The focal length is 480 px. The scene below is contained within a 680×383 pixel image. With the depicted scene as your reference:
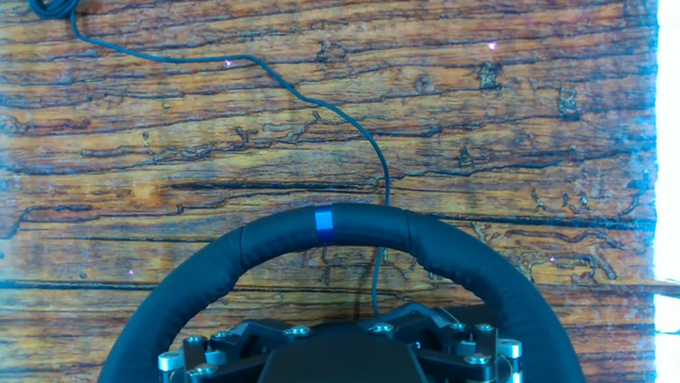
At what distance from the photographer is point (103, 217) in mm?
433

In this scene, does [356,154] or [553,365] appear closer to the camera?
[553,365]

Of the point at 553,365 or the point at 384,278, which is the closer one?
the point at 553,365

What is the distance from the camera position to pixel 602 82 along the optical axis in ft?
1.427

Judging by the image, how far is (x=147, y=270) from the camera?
434 millimetres

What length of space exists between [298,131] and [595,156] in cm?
27.0

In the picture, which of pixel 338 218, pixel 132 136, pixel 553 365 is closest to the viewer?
pixel 553 365

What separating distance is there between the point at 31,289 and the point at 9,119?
154mm

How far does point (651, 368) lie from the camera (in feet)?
1.447

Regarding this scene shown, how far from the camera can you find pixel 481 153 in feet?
1.427

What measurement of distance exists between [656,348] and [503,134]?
0.794 ft

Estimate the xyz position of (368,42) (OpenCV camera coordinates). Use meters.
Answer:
(0.021, -0.140, 0.432)

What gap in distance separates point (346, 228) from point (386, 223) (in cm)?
2.9

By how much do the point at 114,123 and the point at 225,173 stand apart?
0.108 m

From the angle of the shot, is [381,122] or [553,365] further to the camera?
[381,122]

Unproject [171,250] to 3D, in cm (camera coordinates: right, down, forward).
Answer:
(-15.6, 4.7, 43.4)

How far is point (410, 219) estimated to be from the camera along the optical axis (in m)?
0.338

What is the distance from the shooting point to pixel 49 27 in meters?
0.429

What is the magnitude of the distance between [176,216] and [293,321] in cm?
14.2

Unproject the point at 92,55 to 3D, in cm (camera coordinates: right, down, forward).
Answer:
(-22.4, -12.7, 42.9)

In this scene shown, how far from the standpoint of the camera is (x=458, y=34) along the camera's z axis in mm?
432

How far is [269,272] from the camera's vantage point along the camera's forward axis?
0.435 m

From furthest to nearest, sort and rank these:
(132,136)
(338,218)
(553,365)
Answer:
1. (132,136)
2. (338,218)
3. (553,365)
